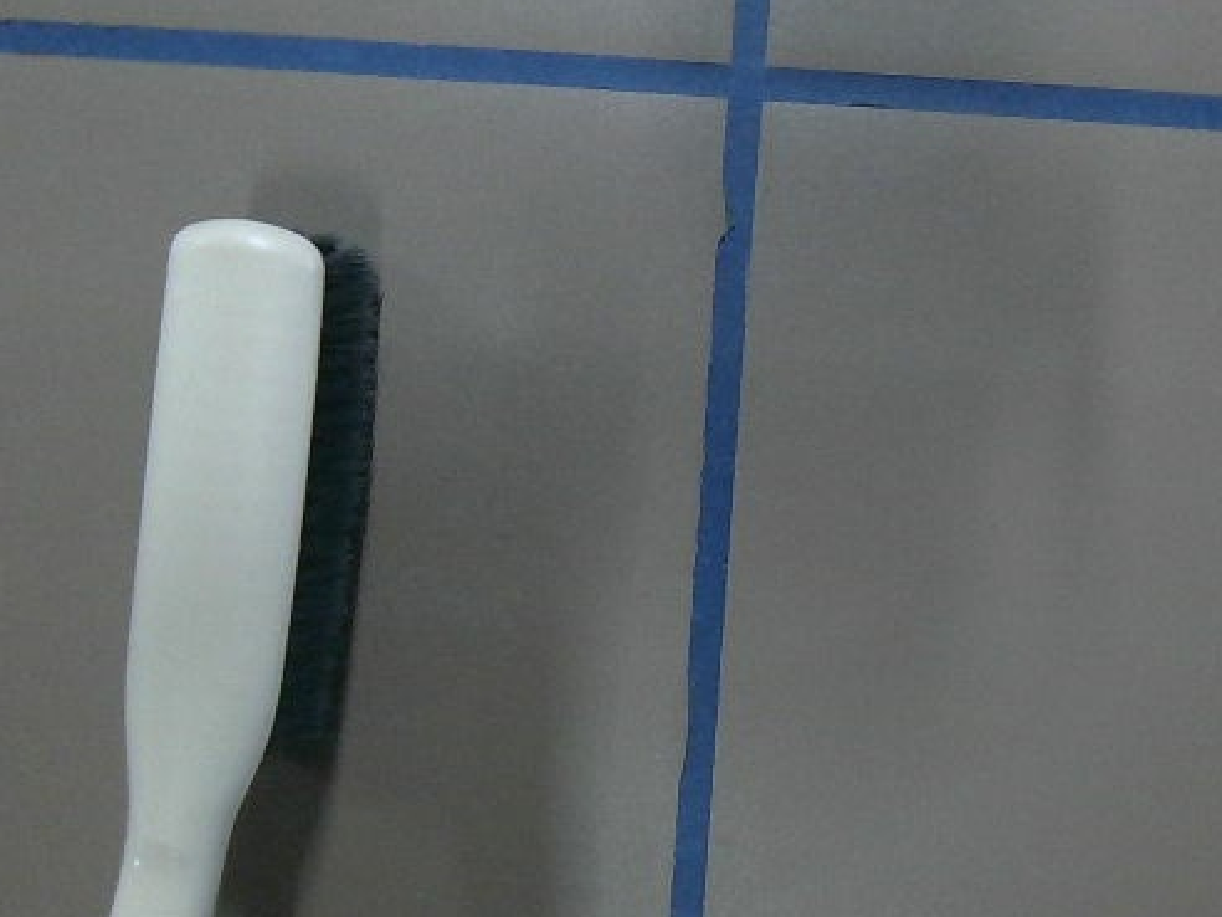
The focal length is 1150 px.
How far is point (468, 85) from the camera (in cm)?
33.9
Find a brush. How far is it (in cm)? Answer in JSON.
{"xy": [259, 443], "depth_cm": 30.0}
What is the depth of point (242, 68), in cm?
33.9
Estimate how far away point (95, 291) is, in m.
0.343
